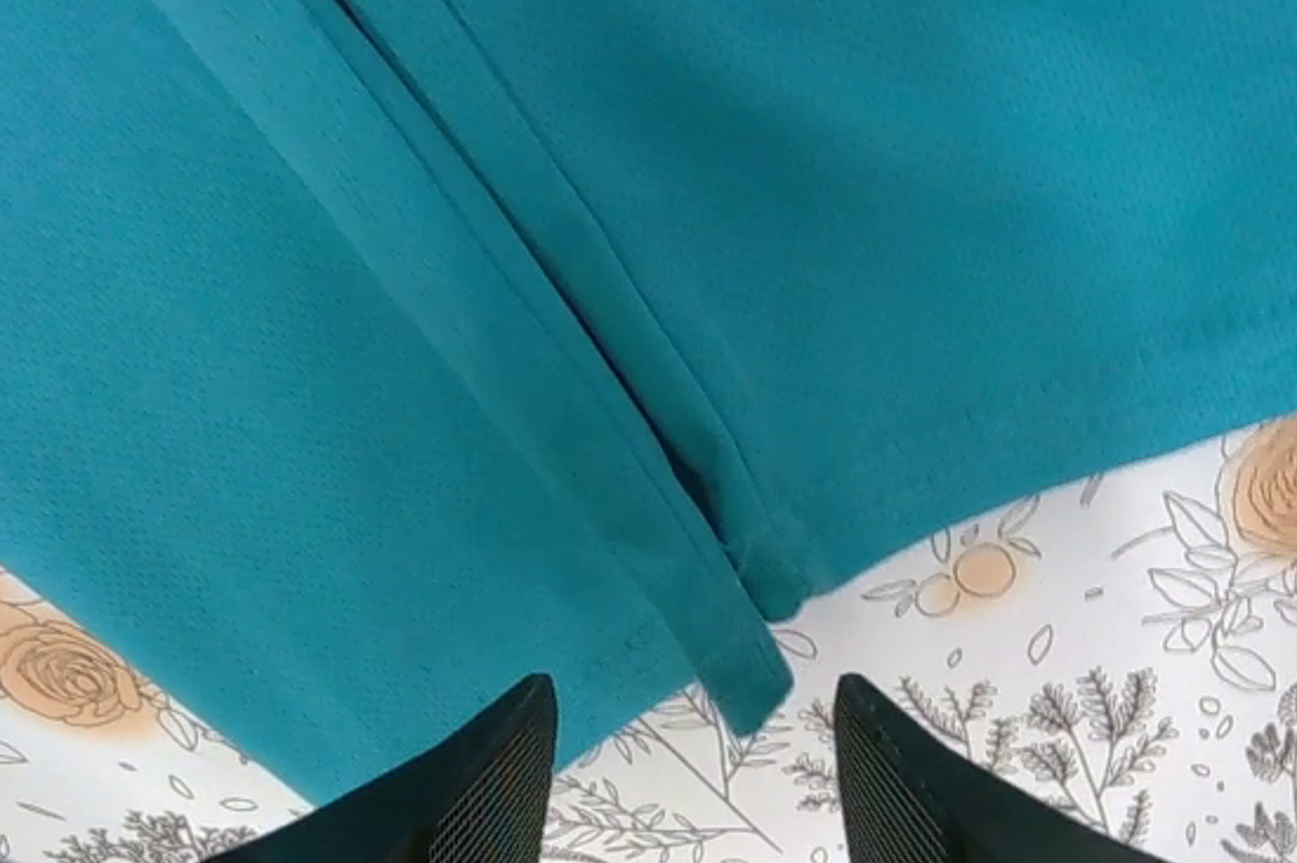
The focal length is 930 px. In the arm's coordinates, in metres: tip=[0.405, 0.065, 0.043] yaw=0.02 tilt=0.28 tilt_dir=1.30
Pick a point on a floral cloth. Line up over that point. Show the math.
Floral cloth: pixel (1196, 644)
Where the gripper would land: (682, 587)
Offset right in the picture ≈ 0.107 m
Offset up in the picture ≈ -0.021 m
Picture right, in the arm's axes = (cos(yaw), sin(yaw)) = (cos(0.02), sin(0.02)) = (1.000, 0.020)
Picture up, in the arm's axes = (-sin(yaw), cos(yaw)) = (-0.020, 1.000)
Move = offset right × picture right + offset up × picture up = 0.107 × (1.000, 0.020) + (-0.021) × (-0.020, 1.000) = (0.107, -0.019) m
New position = tip + move = (0.405, 0.065) + (0.107, -0.019) = (0.512, 0.046) m
Distance to move = √(0.107² + (-0.019)²) = 0.109 m
Lined up before the move (within 0.02 m)? 0.109 ≥ 0.02, so no
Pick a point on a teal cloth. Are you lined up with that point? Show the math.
Teal cloth: pixel (420, 350)
Where the gripper would land: (682, 587)
Offset right in the picture ≈ -0.039 m
Offset up in the picture ≈ 0.048 m
Picture right, in the arm's axes = (cos(yaw), sin(yaw)) = (cos(0.02), sin(0.02)) = (1.000, 0.020)
Picture up, in the arm's axes = (-sin(yaw), cos(yaw)) = (-0.020, 1.000)
Move = offset right × picture right + offset up × picture up = -0.039 × (1.000, 0.020) + 0.048 × (-0.020, 1.000) = (-0.040, 0.047) m
New position = tip + move = (0.405, 0.065) + (-0.040, 0.047) = (0.365, 0.112) m
Distance to move = √((-0.040)² + 0.047²) = 0.062 m
Lined up (within 0.02 m)? 0.062 ≥ 0.02, so no
